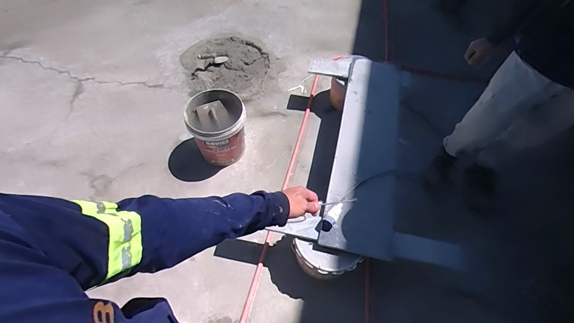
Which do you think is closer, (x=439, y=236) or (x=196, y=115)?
(x=439, y=236)

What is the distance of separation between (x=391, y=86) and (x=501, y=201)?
782 millimetres

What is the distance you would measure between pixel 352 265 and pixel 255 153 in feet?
2.537

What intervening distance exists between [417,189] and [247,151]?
0.875 meters

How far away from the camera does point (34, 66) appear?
205.4 cm

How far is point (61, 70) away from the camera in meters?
2.032

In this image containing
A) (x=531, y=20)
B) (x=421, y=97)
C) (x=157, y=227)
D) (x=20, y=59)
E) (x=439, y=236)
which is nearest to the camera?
(x=157, y=227)

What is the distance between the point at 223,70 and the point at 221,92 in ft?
1.818

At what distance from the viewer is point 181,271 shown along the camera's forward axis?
1357mm

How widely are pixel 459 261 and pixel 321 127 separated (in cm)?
100.8

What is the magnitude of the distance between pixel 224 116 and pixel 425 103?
115.0 cm

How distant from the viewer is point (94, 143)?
68.66 inches

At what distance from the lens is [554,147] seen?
1.224 m

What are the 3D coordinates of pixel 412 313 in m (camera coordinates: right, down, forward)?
(0.520, 0.629, 1.274)

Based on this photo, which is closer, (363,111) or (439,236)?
(439,236)

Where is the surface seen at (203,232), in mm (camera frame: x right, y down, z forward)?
(-128, 109, 471)

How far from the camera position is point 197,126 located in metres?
1.661

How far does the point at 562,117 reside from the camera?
1.112 meters

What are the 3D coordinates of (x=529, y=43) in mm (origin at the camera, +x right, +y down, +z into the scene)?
(818, -397, 1037)

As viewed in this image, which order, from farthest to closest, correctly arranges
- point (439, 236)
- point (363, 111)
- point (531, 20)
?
point (363, 111) → point (439, 236) → point (531, 20)

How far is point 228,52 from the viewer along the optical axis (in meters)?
2.107

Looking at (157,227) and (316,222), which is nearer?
(157,227)

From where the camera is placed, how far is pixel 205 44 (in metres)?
2.174
